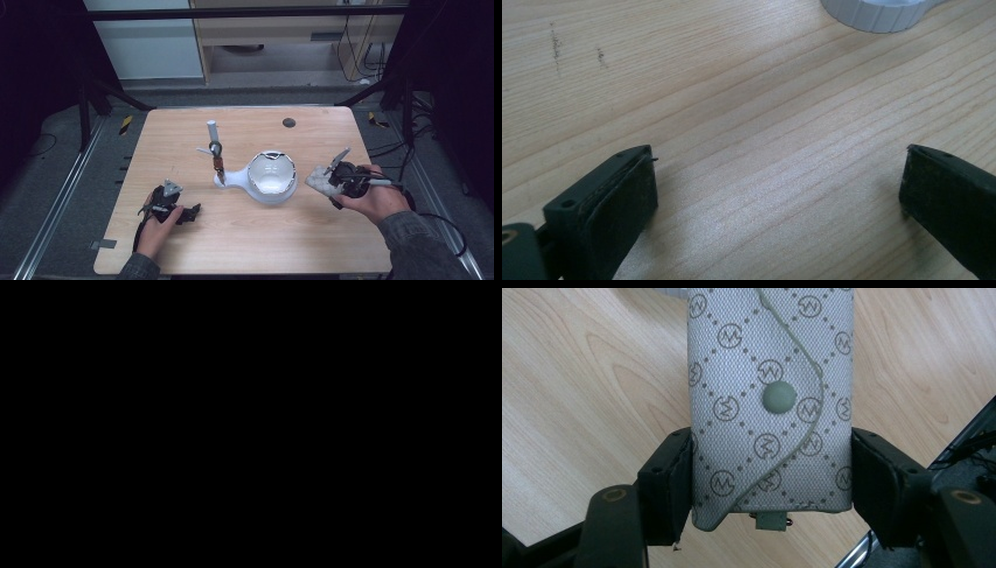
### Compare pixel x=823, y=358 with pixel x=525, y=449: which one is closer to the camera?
That's pixel x=823, y=358.

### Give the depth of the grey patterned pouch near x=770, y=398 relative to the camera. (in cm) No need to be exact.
Approximately 7 cm.

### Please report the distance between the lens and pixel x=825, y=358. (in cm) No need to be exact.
About 7 cm.

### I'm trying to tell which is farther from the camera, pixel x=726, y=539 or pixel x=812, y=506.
Looks like pixel x=726, y=539.

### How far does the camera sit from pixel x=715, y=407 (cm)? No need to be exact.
Its depth is about 7 cm.

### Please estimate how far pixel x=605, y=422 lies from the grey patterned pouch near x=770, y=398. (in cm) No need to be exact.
Around 16 cm.

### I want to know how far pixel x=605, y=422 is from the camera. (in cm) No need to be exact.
19 cm, roughly.

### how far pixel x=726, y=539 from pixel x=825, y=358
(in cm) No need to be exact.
Roughly 19 cm.

